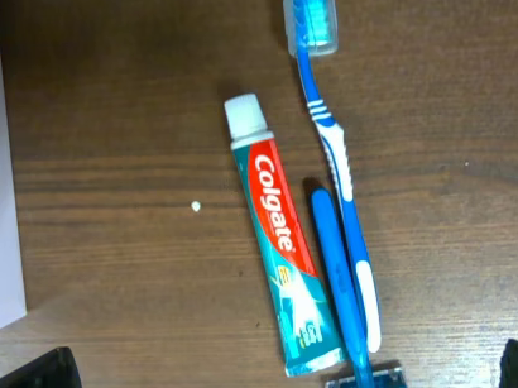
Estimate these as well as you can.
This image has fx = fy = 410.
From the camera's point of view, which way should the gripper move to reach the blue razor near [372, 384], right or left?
right
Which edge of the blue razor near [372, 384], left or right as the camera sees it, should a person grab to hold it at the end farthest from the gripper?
right
